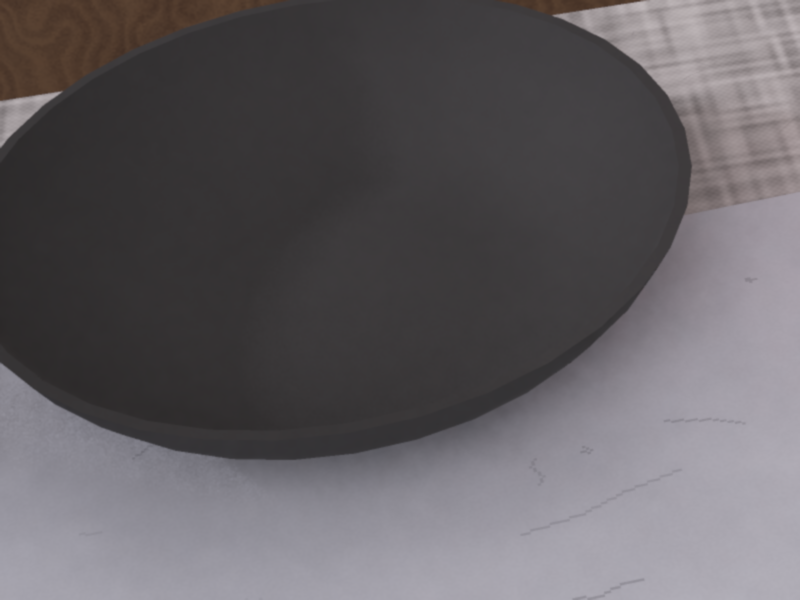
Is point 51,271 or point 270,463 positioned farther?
point 51,271

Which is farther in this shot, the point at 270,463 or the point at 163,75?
the point at 163,75

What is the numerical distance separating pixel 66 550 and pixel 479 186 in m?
0.146

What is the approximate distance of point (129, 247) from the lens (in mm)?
584

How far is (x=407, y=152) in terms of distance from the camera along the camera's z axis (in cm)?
60.3

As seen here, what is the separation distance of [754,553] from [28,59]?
1.886 ft

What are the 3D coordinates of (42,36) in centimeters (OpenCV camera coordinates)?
(-15.0, -11.1, 98.4)

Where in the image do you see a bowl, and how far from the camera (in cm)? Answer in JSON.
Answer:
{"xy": [332, 223], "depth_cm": 58.9}

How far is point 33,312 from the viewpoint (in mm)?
551

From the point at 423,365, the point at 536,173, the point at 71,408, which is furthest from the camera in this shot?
the point at 536,173

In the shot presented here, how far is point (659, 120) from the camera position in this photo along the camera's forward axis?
21.78 inches

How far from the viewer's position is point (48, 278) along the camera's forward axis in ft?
1.852

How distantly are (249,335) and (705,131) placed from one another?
0.442 ft

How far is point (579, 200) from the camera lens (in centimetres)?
56.9

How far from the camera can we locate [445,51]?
60.6 centimetres

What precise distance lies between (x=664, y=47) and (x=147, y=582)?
226mm

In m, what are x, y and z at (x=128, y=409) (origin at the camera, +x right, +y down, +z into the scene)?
(-0.061, 0.025, 0.528)

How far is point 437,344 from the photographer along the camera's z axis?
0.547 metres
